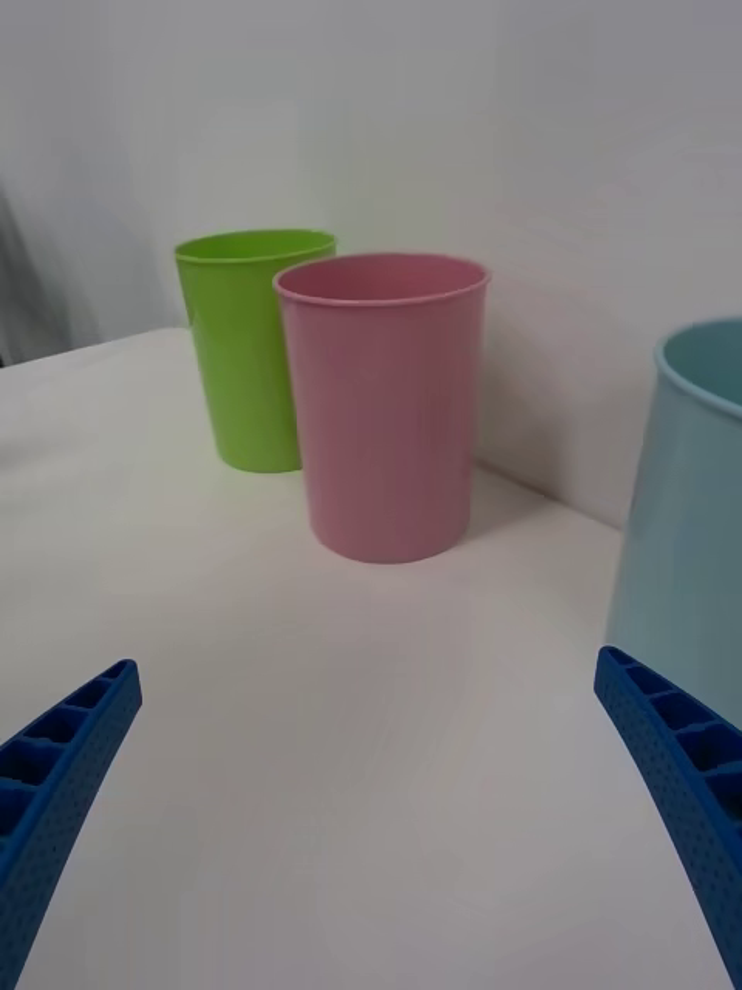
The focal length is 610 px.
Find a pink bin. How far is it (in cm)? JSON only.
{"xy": [387, 410], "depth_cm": 44.0}
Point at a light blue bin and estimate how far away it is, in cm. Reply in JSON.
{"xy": [688, 511], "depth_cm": 28.5}
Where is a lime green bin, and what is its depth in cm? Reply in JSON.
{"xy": [249, 348], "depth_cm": 58.3}
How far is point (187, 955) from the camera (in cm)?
28.0
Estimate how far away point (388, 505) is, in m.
0.486
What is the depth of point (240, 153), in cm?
76.1
